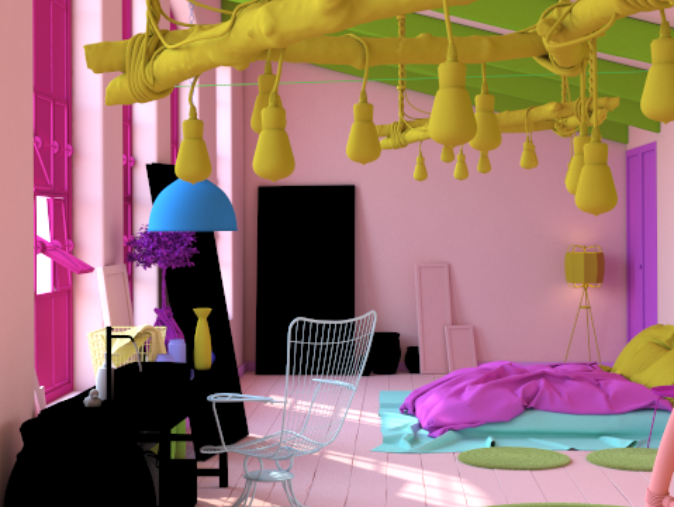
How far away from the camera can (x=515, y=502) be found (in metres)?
7.81

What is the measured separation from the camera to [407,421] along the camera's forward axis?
1098 cm

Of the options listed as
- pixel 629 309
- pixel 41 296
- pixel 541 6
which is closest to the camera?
pixel 41 296

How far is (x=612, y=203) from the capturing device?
3.02m

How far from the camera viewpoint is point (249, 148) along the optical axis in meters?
14.8

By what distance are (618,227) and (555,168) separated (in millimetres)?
1004

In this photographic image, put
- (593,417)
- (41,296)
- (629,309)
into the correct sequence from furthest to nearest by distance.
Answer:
(629,309) > (593,417) > (41,296)

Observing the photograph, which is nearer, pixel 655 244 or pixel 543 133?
pixel 655 244

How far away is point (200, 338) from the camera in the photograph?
7.86m

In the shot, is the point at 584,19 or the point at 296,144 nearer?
the point at 584,19

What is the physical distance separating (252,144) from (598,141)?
1195 centimetres

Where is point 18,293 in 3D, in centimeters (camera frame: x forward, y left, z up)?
(591, 152, -19)

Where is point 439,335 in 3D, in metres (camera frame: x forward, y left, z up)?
(14.59, -1.19, -0.96)

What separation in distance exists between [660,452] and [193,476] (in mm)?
5406

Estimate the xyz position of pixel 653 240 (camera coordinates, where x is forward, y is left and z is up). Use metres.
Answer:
(13.23, -3.32, 0.14)

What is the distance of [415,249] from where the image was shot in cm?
1477

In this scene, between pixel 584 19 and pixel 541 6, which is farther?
pixel 541 6

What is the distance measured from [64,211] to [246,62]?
4716 mm

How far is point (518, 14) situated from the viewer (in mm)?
9002

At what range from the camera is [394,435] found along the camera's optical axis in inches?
389

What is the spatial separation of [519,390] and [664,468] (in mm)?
7784

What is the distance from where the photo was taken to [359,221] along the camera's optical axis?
48.5ft

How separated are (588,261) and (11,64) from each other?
9477 mm
